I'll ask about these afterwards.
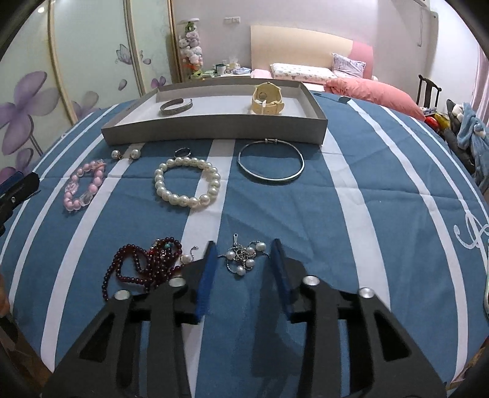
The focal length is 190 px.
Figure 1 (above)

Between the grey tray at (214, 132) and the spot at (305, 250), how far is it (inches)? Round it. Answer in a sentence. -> The distance is about 7 inches.
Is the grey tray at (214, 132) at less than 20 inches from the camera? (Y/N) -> Y.
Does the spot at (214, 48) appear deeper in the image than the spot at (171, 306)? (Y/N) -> Y.
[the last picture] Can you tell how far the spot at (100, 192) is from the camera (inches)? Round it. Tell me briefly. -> 7 inches from the camera.
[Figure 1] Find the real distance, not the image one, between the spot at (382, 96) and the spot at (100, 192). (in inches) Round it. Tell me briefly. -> approx 55 inches
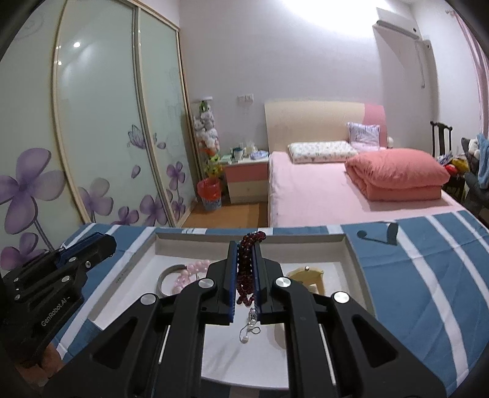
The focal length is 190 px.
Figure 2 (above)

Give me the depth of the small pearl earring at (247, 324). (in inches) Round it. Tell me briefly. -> Around 7 inches.
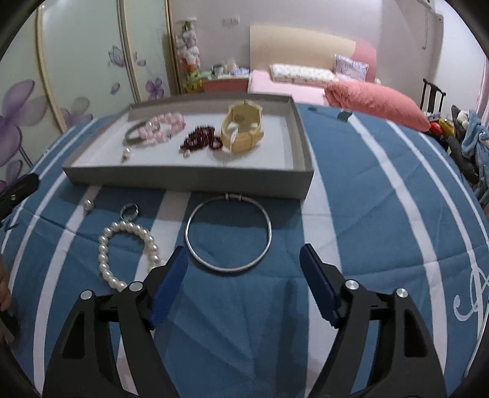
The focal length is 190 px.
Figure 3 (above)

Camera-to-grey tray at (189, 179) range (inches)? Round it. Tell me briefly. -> Looks like 6 inches.
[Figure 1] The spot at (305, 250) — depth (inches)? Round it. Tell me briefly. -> Around 5 inches.
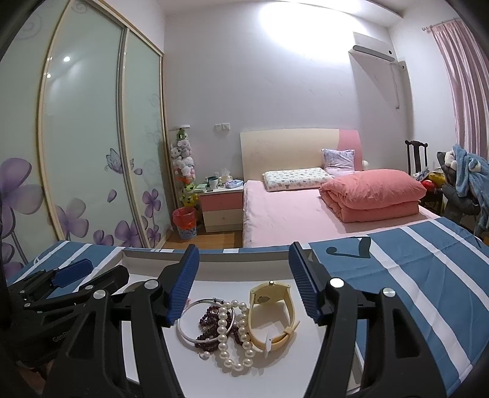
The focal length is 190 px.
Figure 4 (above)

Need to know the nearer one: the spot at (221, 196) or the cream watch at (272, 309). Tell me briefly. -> Should be the cream watch at (272, 309).
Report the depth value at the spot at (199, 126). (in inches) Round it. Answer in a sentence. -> It's 80 inches away.
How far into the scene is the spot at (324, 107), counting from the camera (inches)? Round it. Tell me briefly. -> 76 inches.
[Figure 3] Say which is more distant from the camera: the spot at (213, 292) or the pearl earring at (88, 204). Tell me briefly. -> The pearl earring at (88, 204).
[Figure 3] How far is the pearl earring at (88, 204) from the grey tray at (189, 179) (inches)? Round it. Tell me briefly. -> About 5 inches, straight-line.
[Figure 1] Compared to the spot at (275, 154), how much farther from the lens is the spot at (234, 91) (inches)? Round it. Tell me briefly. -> Around 6 inches, I think.
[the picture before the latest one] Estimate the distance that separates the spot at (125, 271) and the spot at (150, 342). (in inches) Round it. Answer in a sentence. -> I get 4 inches.
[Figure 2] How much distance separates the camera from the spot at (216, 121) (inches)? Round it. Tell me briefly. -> About 80 inches.
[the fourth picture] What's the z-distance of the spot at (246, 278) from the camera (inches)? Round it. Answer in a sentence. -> It's roughly 10 inches from the lens.
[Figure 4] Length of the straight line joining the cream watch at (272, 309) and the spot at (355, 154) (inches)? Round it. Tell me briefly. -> Estimated: 91 inches.
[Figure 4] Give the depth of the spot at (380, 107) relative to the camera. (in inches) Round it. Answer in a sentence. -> That's 73 inches.
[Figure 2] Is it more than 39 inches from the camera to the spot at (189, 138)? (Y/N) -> Y.
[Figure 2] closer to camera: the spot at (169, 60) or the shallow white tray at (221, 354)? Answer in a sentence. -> The shallow white tray at (221, 354) is closest.
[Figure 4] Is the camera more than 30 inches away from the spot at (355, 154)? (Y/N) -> Y.
